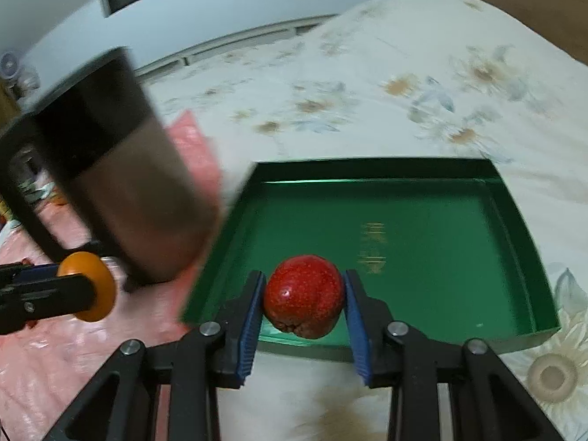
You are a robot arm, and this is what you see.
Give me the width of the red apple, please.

approx. 3.0cm

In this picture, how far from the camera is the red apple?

approx. 9.4cm

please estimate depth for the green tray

approx. 24.7cm

